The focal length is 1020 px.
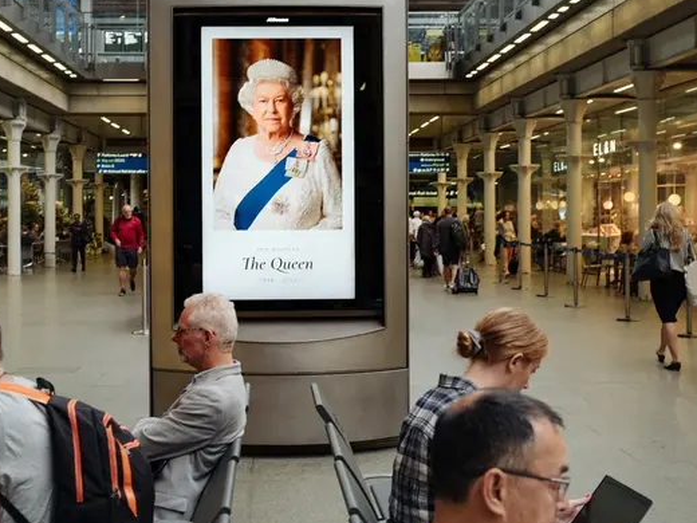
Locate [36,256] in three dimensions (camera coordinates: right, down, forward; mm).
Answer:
(-11770, -177, 38321)

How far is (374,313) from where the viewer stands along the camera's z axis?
7.19 meters

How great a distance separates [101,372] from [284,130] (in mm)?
4582

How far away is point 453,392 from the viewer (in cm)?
322

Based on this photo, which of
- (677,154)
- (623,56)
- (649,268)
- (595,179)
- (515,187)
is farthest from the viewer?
(515,187)

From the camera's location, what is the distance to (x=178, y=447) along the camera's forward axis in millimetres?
3964

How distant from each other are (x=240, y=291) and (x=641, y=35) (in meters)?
14.0

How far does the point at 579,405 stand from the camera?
29.3 ft

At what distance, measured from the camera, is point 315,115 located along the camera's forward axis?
276 inches

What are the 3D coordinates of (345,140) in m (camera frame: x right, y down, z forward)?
(-0.02, -0.83, 7.01)

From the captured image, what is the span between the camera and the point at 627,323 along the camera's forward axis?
1621cm

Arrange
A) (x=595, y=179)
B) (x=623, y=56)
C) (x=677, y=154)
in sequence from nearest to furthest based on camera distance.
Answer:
(x=623, y=56), (x=677, y=154), (x=595, y=179)

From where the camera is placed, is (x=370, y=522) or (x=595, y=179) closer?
(x=370, y=522)

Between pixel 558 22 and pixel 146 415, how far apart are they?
16115mm

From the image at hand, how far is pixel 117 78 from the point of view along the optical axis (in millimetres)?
33031

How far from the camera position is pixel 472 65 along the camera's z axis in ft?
97.1

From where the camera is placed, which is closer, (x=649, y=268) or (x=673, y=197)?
(x=649, y=268)

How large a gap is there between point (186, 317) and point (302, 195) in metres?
2.76

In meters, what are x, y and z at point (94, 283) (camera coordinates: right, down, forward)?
(-6.60, 0.57, 26.38)

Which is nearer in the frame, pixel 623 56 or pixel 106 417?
pixel 106 417

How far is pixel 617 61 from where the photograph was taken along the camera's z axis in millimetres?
21161

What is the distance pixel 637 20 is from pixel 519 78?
890 centimetres

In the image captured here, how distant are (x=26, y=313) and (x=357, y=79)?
39.5 ft
